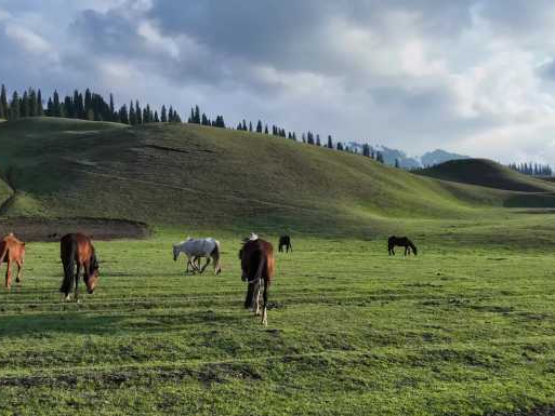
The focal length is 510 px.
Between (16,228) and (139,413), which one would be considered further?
(16,228)

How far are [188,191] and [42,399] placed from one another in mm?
68112

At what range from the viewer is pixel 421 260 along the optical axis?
36.4m

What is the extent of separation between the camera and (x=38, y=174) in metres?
77.9

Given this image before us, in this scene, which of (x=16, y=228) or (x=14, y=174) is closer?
(x=16, y=228)

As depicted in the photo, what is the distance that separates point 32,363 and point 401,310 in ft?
38.0

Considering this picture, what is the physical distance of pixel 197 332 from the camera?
13.9m

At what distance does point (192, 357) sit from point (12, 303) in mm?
9219

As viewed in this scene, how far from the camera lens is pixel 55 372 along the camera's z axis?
1055 cm

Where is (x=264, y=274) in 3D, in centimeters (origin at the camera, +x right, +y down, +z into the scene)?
(-41, 211, 1618)

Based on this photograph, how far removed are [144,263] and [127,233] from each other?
25.7 metres

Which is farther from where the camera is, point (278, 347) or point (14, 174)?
point (14, 174)

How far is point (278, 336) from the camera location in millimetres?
13539

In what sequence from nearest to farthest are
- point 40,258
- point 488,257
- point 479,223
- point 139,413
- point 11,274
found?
point 139,413, point 11,274, point 40,258, point 488,257, point 479,223

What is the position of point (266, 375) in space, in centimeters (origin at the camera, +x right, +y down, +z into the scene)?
(-23, 353, 1083)

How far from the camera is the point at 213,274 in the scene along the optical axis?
1043 inches

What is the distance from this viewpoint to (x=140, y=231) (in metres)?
56.6

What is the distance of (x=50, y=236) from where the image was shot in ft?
154

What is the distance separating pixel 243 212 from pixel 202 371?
5956cm

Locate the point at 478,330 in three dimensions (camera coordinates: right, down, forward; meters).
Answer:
(5.86, 3.56, 15.04)

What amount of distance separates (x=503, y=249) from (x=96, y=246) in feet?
118

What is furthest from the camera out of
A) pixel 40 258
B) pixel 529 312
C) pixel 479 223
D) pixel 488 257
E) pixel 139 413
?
pixel 479 223

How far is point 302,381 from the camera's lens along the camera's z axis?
34.7 feet
